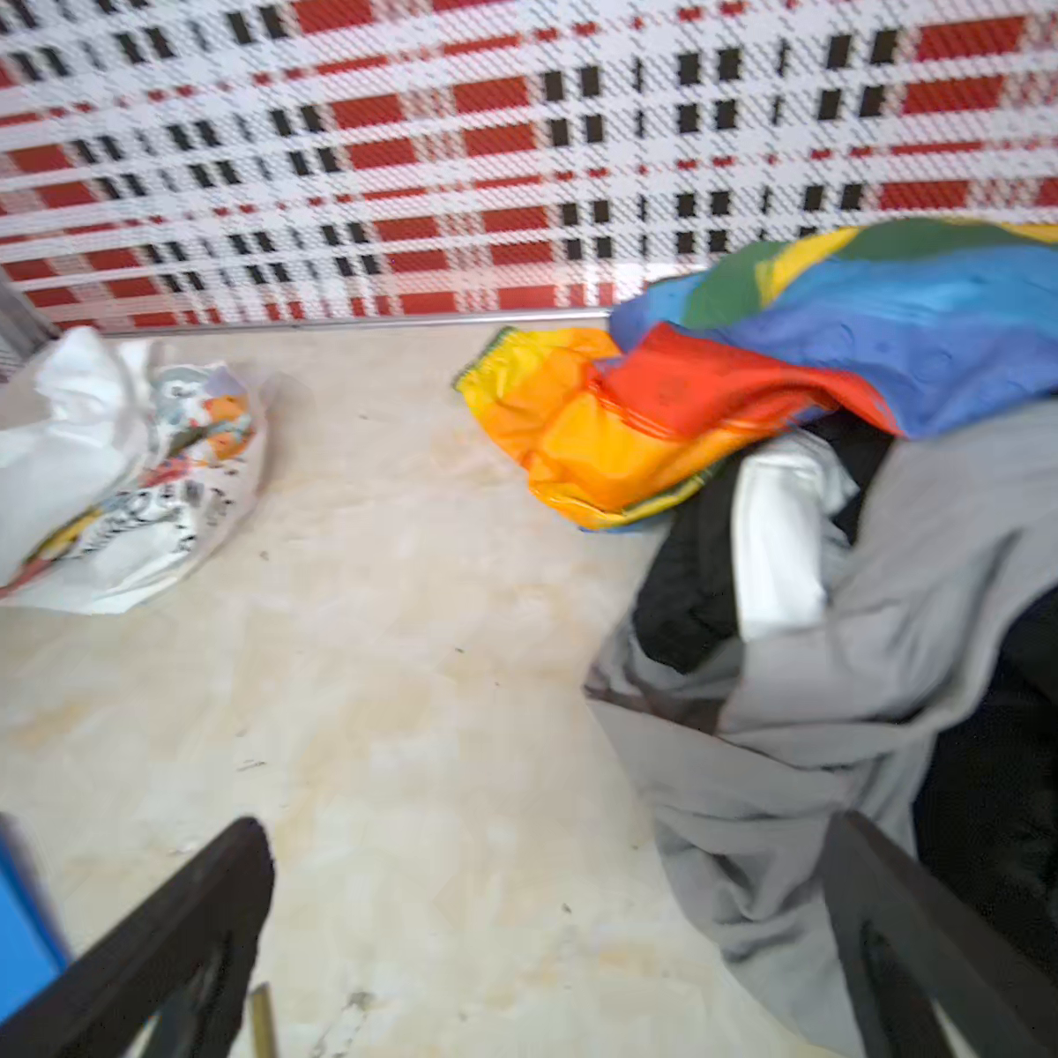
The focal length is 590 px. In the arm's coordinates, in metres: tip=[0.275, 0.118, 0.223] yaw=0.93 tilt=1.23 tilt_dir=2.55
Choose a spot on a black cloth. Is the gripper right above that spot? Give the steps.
Black cloth: at (687, 597)
Where the gripper would land: (623, 1017)
Offset right in the image: about 0.051 m
Offset up in the image: about 0.158 m
Image right, in the arm's axes = (cos(yaw), sin(yaw)) = (cos(0.93), sin(0.93)) = (0.598, 0.802)
Image up, in the arm's axes = (-sin(yaw), cos(yaw)) = (-0.802, 0.598)
Move = offset right * image right + offset up * image up = 0.051 * (0.598, 0.802) + 0.158 * (-0.802, 0.598) = (-0.096, 0.135) m
Target = tip + move = (0.275, 0.118) + (-0.096, 0.135) = (0.179, 0.253) m
Distance to move = sqrt((-0.096)^2 + 0.135^2) = 0.166 m
Lined up (within 0.02 m)? 0.166 >= 0.02, so no
